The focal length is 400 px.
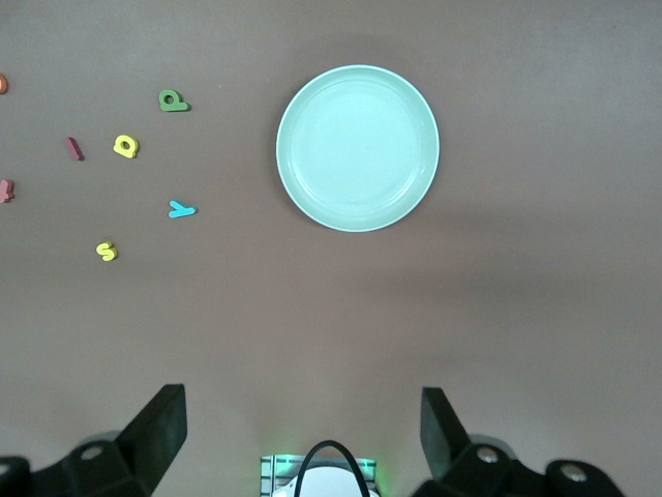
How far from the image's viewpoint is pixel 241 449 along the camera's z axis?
67.0 centimetres

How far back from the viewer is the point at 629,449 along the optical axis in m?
0.678

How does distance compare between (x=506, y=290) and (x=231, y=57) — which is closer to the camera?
(x=231, y=57)

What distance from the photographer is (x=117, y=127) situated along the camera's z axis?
0.496 meters

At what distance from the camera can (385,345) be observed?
60.5cm

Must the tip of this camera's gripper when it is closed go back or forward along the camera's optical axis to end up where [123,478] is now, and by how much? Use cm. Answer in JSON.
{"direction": "back", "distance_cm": 6.9}

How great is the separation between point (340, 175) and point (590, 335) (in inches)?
17.79

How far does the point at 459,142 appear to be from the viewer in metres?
0.509

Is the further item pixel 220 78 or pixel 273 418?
pixel 273 418

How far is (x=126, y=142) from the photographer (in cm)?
49.7

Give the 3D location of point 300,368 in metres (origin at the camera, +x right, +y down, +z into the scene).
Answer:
(-0.051, 0.182, 0.617)

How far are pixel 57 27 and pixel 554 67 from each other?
1.931 feet

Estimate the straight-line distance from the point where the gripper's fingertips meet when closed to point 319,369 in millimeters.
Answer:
471

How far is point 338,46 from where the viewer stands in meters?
0.470

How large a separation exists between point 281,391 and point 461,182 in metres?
0.414

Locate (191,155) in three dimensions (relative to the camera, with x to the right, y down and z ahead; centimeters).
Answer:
(-18.1, -12.0, 50.9)

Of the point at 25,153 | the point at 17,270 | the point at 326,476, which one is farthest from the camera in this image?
the point at 326,476

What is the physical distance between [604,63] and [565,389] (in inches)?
18.80

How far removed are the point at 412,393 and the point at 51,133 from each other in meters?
0.624

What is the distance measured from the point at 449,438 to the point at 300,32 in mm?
472

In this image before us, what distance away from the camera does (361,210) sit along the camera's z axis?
0.528 m

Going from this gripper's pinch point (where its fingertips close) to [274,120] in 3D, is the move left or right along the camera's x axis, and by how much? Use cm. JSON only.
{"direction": "left", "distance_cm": 6.3}

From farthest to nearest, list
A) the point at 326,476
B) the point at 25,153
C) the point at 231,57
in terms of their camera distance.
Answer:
the point at 326,476 > the point at 25,153 > the point at 231,57

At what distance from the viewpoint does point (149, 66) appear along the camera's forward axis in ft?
1.553

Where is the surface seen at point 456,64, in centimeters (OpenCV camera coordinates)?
(14.8, -22.3, 47.9)

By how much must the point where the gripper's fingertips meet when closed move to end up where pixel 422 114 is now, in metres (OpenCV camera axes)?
(0.117, -0.222, 0.314)

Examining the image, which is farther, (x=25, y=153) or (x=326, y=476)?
(x=326, y=476)
